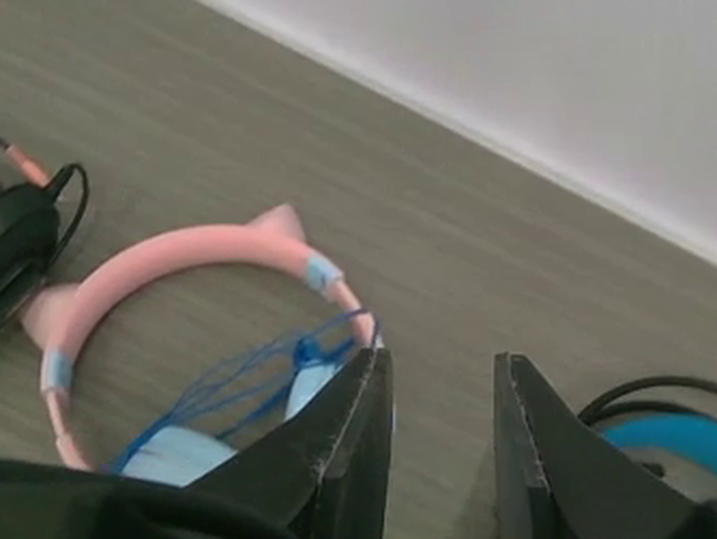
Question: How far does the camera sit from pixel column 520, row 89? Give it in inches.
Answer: about 22.1 inches

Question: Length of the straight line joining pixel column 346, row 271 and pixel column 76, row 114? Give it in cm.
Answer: about 20.6 centimeters

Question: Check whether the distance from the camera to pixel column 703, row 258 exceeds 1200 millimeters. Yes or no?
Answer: no

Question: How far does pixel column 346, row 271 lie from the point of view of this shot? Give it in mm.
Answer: about 542 millimeters

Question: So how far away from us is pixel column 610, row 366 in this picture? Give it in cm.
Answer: about 53.1 centimeters

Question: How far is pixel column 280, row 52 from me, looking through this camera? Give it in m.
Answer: about 0.618 meters

